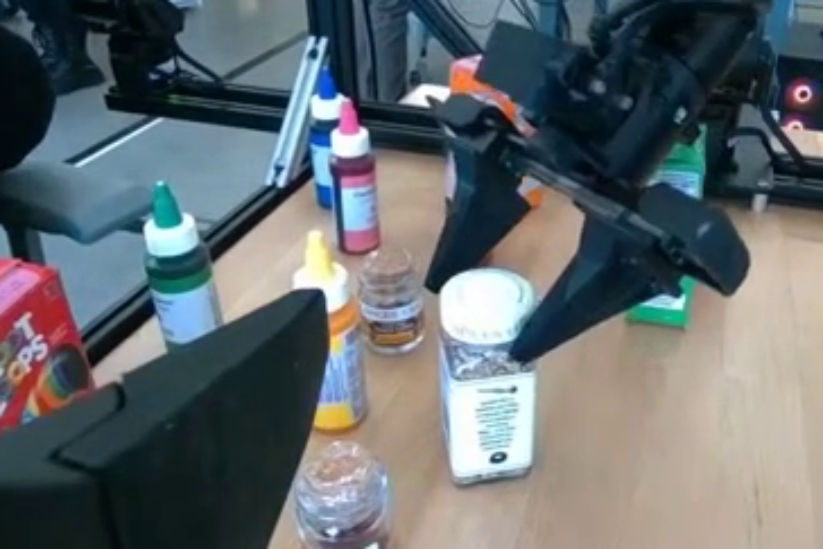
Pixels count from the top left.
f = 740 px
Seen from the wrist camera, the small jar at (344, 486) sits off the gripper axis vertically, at 6.5 in down.
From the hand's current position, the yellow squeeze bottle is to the left.
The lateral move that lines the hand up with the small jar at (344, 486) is 3.3 in left.
